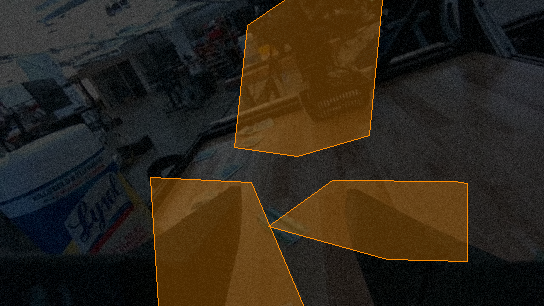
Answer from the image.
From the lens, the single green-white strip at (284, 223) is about 370 mm away.
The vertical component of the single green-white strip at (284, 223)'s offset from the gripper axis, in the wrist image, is 157 mm down.
